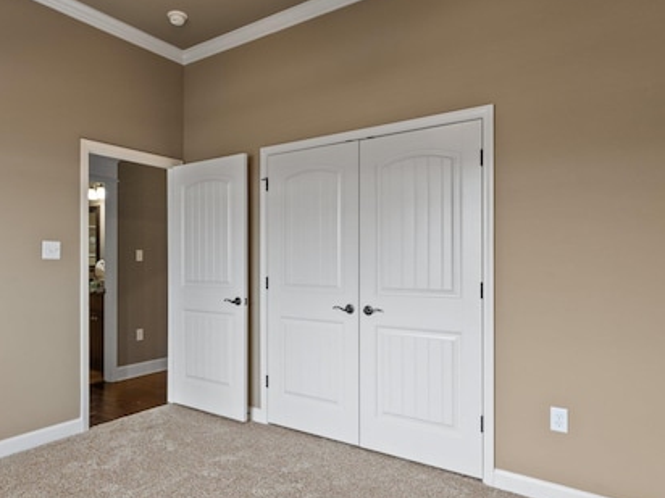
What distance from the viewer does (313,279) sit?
131 inches

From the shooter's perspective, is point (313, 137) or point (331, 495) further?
point (313, 137)

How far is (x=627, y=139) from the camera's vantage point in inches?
95.7

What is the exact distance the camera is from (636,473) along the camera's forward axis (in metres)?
2.36

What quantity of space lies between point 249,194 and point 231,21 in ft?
4.04

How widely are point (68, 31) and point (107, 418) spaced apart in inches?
109

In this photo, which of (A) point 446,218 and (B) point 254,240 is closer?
(A) point 446,218

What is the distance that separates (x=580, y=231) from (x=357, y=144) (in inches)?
52.9

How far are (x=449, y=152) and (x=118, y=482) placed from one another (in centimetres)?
254

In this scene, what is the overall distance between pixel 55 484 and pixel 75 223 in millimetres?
1646

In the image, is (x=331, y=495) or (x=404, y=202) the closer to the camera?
(x=331, y=495)

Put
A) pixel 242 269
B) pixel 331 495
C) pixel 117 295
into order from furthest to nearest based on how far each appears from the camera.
pixel 117 295
pixel 242 269
pixel 331 495

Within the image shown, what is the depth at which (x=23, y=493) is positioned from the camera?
91.2 inches

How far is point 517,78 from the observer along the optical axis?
2.71 m

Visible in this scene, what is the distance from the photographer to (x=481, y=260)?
275 cm

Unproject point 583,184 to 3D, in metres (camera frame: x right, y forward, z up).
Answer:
(1.18, 2.52, 0.30)

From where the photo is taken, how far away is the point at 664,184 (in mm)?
2352

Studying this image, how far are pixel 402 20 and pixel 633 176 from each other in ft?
5.07

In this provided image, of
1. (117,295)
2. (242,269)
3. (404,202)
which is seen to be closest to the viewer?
(404,202)

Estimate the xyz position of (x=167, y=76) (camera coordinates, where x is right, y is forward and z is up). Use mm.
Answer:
(-1344, 3945, 1389)

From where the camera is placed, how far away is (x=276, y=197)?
11.5 ft

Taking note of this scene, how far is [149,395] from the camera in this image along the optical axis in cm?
424

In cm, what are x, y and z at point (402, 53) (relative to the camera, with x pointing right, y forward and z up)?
(40, 307, 116)
